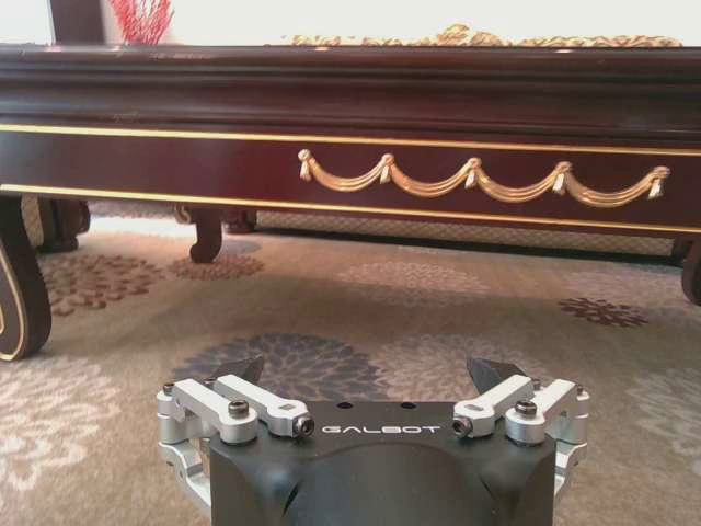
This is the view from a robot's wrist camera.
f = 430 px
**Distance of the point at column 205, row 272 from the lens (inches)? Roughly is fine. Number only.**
52

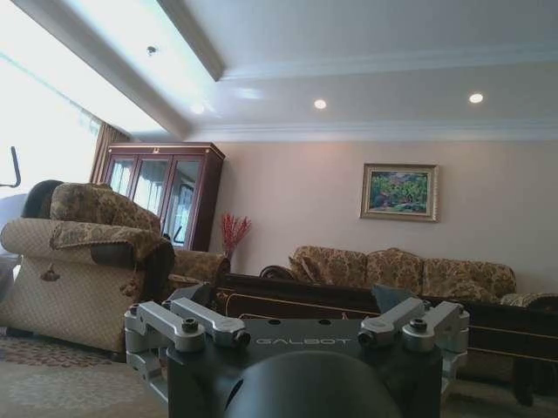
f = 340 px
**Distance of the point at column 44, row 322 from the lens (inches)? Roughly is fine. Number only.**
72

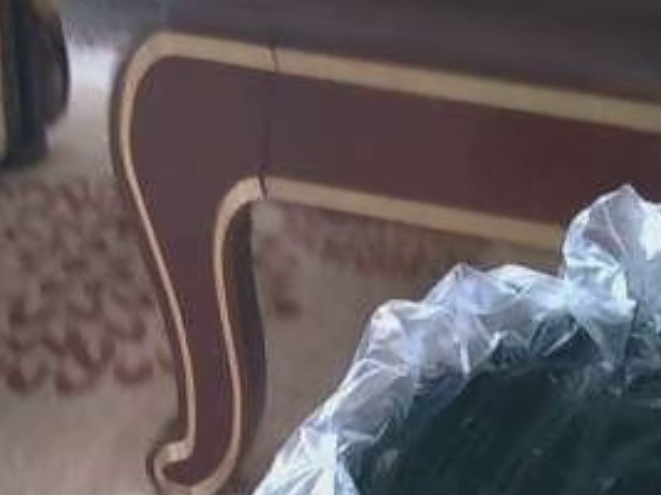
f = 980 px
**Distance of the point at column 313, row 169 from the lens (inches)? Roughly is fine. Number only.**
28

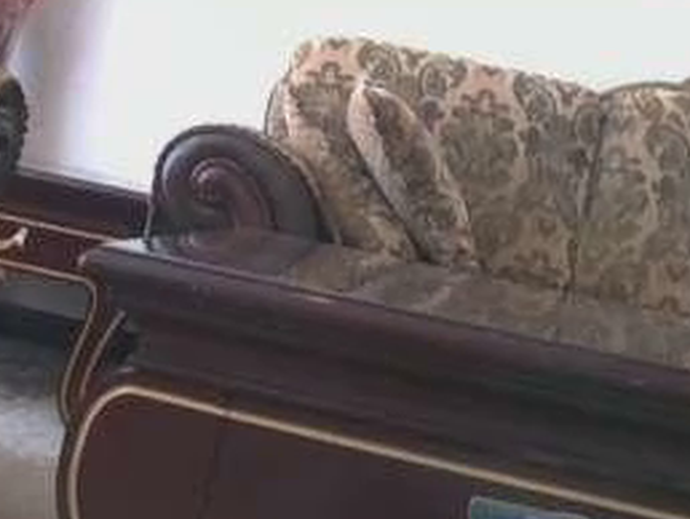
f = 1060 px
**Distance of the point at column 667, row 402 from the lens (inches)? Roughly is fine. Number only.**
29

